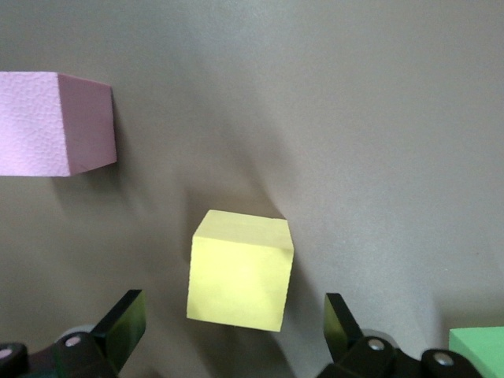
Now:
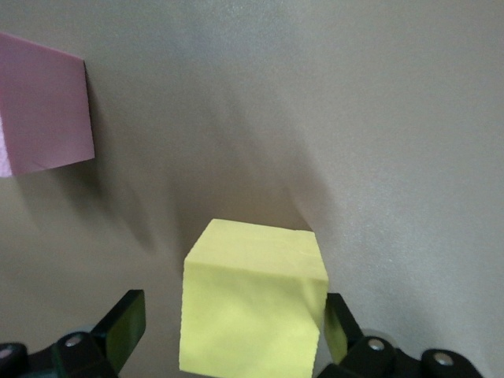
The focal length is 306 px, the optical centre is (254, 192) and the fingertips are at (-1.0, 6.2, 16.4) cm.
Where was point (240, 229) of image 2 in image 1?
[231, 217]
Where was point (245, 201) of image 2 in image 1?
[234, 197]
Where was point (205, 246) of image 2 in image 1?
[206, 228]
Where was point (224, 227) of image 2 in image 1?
[219, 215]
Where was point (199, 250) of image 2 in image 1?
[202, 230]
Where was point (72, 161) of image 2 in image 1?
[103, 164]
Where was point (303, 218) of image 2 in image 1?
[278, 210]
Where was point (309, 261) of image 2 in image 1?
[281, 238]
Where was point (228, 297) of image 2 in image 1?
[223, 262]
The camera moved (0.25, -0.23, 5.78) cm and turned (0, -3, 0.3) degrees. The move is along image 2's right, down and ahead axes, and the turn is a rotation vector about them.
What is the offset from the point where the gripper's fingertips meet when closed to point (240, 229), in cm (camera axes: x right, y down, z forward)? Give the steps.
In image 1: (231, 217)
Lens distortion: small
Corrected for the turn = (231, 217) rotated by (0, 3, -0.3) degrees = (247, 217)
Parallax in y = 217 - 229 = -12 px
Pixels from centre = 217 - 192 = 25 px
Depth = (focal length × move down - pixels from centre × move ahead) / parallax = (306 × (-0.23) - 25 × 5.78) / (-12) = (-70.38 - 144.5) / (-12) = -214.88 / (-12) = 17.9 cm
Right of the camera = (x - centre x) × depth / focal length = (240 - 254) × 17.9 / 306 = -0.8 cm
Down from the camera = (y - centre y) × depth / focal length = (229 - 192) × 17.9 / 306 = 2.2 cm
Offset = (right, down, depth) - fingertips = (-0.8, 2.2, 17.9) - (-1.0, 6.2, 16.4) = (0.2, -4.0, 1.5) cm
Is that point where the fingertips would close? no
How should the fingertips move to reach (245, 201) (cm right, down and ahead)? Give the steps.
In image 1: (234, 197)
Lens distortion: small
Corrected for the turn = (234, 197) rotated by (0, 3, -0.3) degrees = (250, 197)
Parallax in x = 250 - 245 = 5 px, too small to triangulate
Depth by eye ≈ 18.8 cm
Right of the camera = (x - centre x) × depth / focal length = (245 - 254) × 18.8 / 306 = -0.6 cm
Down from the camera = (y - centre y) × depth / focal length = (201 - 192) × 18.8 / 306 = 0.6 cm
Offset = (right, down, depth) - fingertips = (-0.6, 0.6, 18.8) - (-1.0, 6.2, 16.4) = (0.4, -5.6, 2.4) cm
Is that point where the fingertips would close? no
